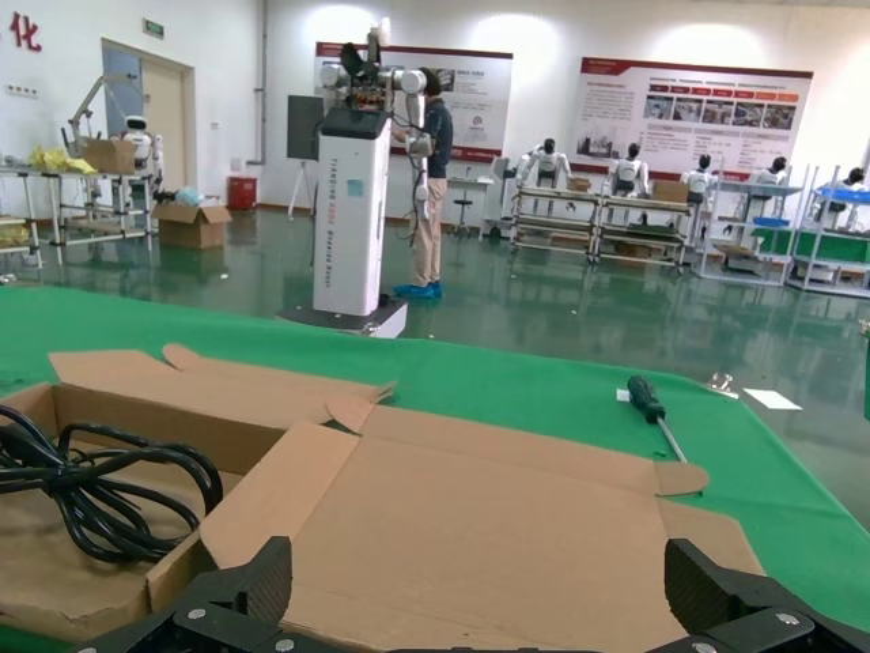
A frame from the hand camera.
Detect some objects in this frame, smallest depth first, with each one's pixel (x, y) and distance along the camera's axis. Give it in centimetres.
1. open cardboard box: [405, 528]; 33.4 cm
2. coiled black cable: [98, 514]; 34.7 cm
3. screwdriver: [642, 396]; 66.1 cm
4. white humanoid robot: [355, 129]; 238.4 cm
5. white paper: [770, 399]; 273.9 cm
6. metal shelf rack: [91, 222]; 449.1 cm
7. white humanoid robot: [148, 153]; 473.9 cm
8. white humanoid robot: [827, 214]; 482.4 cm
9. white humanoid robot: [748, 208]; 515.2 cm
10. metal shelf rack: [802, 267]; 522.2 cm
11. white humanoid robot: [699, 180]; 532.3 cm
12. metal shelf rack: [772, 268]; 537.2 cm
13. white humanoid robot: [630, 174]; 562.8 cm
14. white humanoid robot: [551, 165]; 563.0 cm
15. wall poster: [679, 113]; 566.1 cm
16. metal shelf rack: [530, 230]; 585.7 cm
17. wall poster: [476, 85]; 588.0 cm
18. red box: [242, 191]; 629.2 cm

